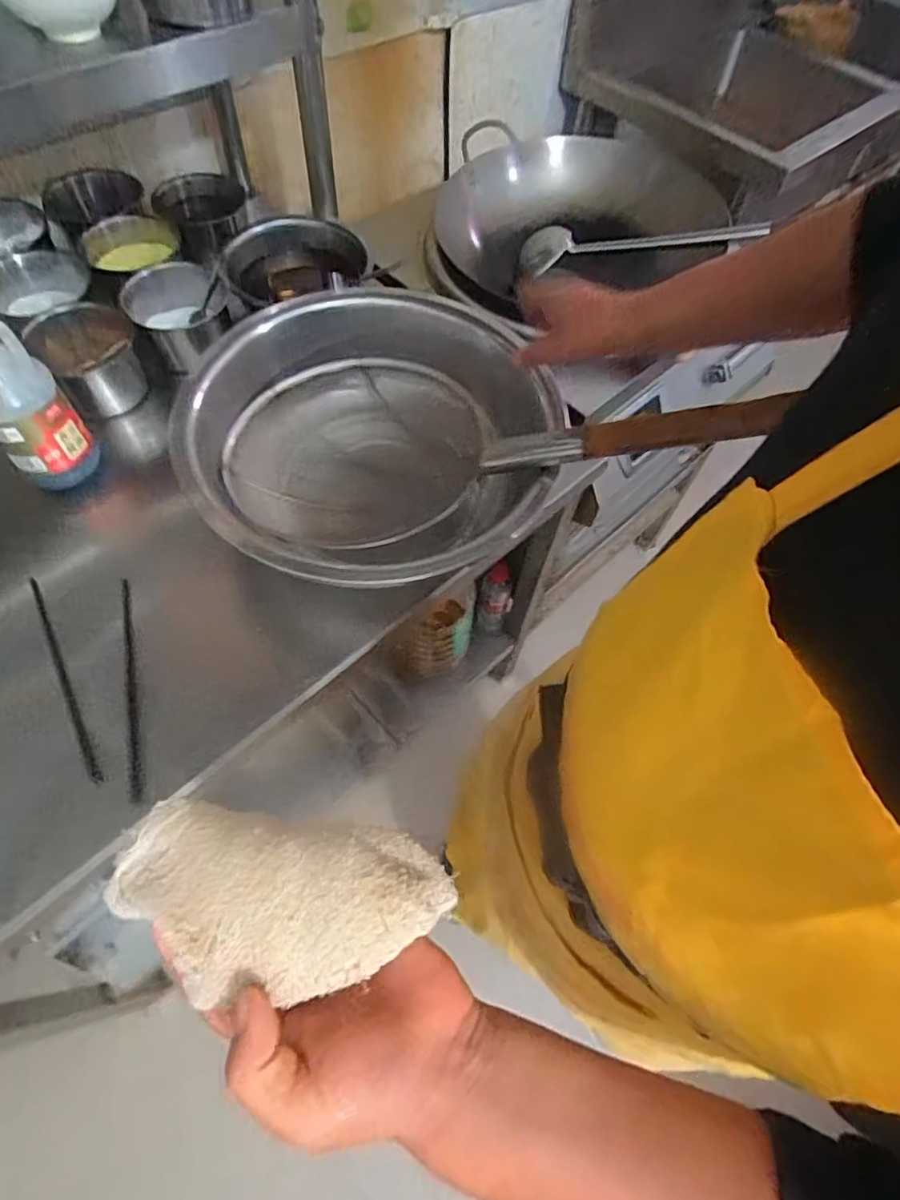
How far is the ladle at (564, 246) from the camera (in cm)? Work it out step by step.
Edge pixels: (516, 265), (769, 225)
Physical size ≈ 38.5 cm
Size in the image = sqrt((769 - 516)^2 + (265 - 225)^2) = 256 px
Focal length ≈ 580 px
Distance = focal length * physical size / size in the image = 580 * 38.5 / 256 = 87.2 cm
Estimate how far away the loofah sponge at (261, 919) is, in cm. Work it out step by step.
Edge pixels: (116, 860), (454, 910)
Physical size ≈ 16.1 cm
Size in the image = sqrt((454 - 116)^2 + (910 - 860)^2) = 342 px
Distance = focal length * physical size / size in the image = 580 * 16.1 / 342 = 27.3 cm
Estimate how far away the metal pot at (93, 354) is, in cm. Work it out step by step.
Edge pixels: (55, 309), (138, 408)
Physical size ≈ 15.8 cm
Size in the image = sqrt((138 - 55)^2 + (408 - 309)^2) = 129 px
Distance = focal length * physical size / size in the image = 580 * 15.8 / 129 = 71.0 cm
